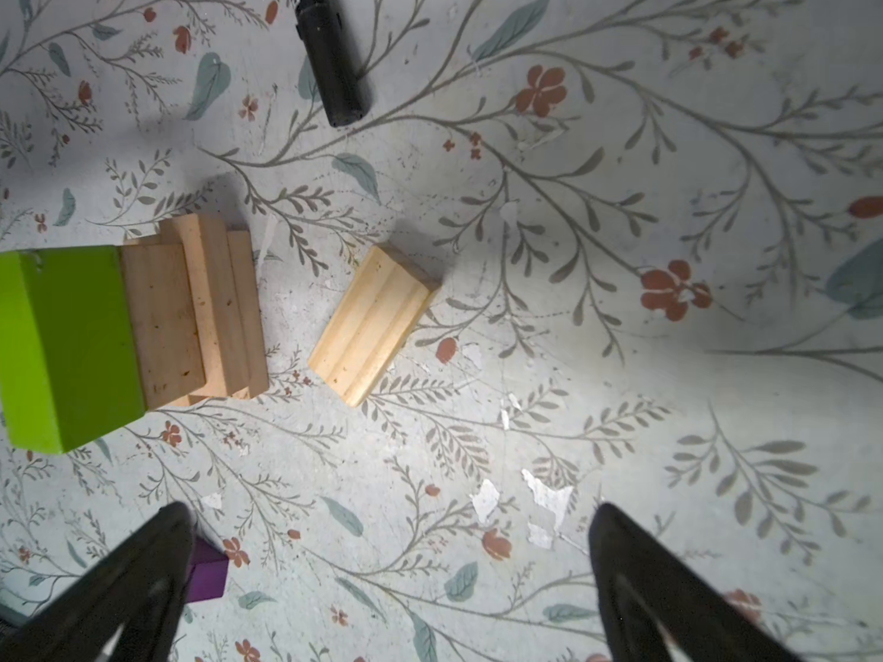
### With respect to the gripper, is the purple block at x=208, y=564 located on the left or on the right?
left

### Would you say the plain wooden block at x=386, y=300 is less than 6 in from the gripper's fingertips? True or false?
True.

### Sideways adjustment for the black marker? Give it in inches.
1.0 left

### Tell me which way, left or right, the TCP should go for the green block at x=50, y=295.
left

### How much up-down offset separates the green block at x=50, y=295 from the TCP's approach line in the tool frame? Give it in inches.
1.3 up

### How far ahead, along the approach direction, is the purple block at x=208, y=564 from the gripper fingers? Give it in inches. Leave out the unit.
3.1

